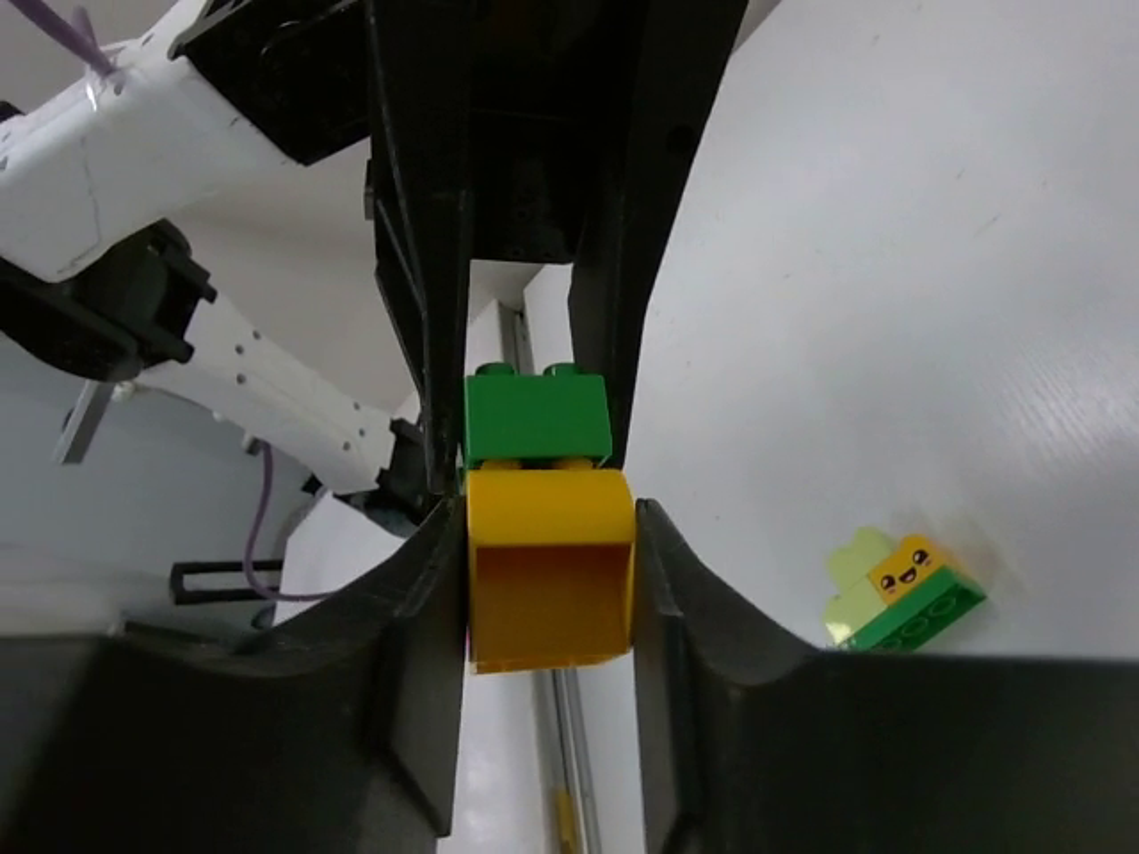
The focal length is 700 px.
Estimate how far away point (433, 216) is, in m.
0.148
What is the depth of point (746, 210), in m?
0.560
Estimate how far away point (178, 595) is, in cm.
152.8
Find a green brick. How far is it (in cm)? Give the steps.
Position in the image: (552, 417)
Endpoints: (467, 416), (607, 416)
Size in the image = 607 - 467 = 140 px
Physical size ≈ 3.1 cm
Depth = focal length × physical size / size in the image = 700 × 3.1 / 140 = 15.5 cm
